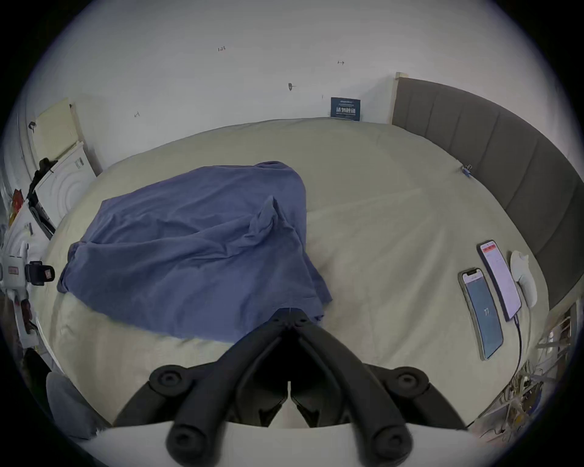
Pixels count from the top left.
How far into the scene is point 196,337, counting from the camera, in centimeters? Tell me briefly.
Point 196,337 is at a depth of 14.1 cm.
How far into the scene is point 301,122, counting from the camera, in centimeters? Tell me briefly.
Point 301,122 is at a depth of 68.2 cm.
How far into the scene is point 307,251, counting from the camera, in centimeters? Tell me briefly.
Point 307,251 is at a depth of 21.6 cm.
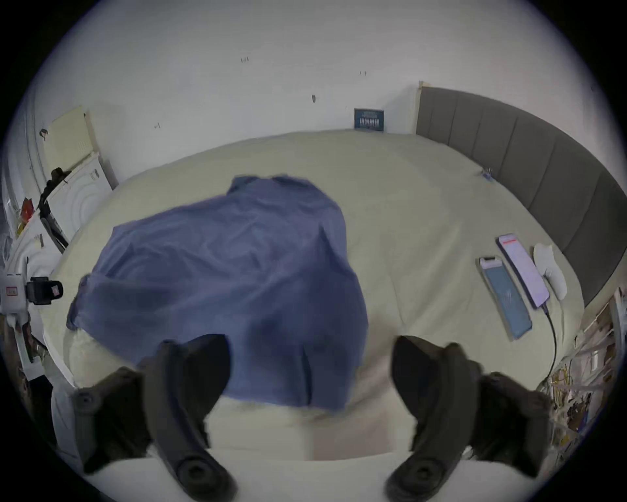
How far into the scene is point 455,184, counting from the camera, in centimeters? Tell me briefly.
Point 455,184 is at a depth of 41.4 cm.
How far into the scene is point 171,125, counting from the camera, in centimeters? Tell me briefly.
Point 171,125 is at a depth of 71.9 cm.
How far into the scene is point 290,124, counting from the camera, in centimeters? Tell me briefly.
Point 290,124 is at a depth of 85.5 cm.
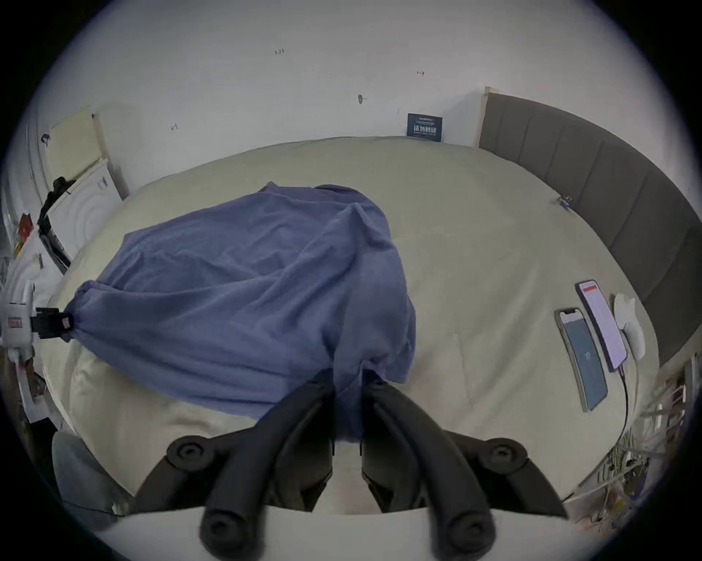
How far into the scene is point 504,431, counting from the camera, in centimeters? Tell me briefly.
Point 504,431 is at a depth of 12.1 cm.
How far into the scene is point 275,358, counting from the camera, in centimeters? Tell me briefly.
Point 275,358 is at a depth of 15.0 cm.
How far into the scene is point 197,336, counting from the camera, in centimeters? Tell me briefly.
Point 197,336 is at a depth of 15.7 cm.
